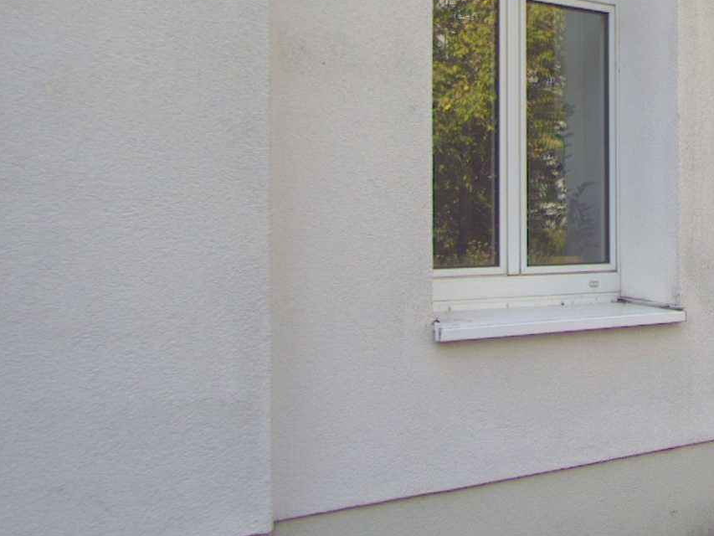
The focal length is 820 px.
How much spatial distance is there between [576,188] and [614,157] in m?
0.49

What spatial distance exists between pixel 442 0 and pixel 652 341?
5.11ft

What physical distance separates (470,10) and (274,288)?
129 cm

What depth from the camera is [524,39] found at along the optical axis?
341 centimetres

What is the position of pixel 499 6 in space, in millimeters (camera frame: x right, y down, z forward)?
(594, -1058, 3377)

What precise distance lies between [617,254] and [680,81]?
0.82m

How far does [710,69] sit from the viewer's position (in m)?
3.27

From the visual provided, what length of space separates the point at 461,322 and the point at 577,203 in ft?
3.42

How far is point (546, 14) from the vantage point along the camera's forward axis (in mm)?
3454

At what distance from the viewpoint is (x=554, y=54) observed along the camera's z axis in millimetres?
4080

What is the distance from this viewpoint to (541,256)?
3.87 metres

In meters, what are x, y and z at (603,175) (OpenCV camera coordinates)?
(1.11, -0.40, 3.59)

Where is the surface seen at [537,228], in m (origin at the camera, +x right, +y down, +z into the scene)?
(0.83, -0.17, 3.74)

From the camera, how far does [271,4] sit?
2.64m

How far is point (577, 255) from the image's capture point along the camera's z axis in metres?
3.92

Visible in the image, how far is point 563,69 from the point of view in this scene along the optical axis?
13.3 ft

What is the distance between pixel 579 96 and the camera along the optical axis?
4.01 m

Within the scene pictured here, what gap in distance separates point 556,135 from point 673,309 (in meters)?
0.96
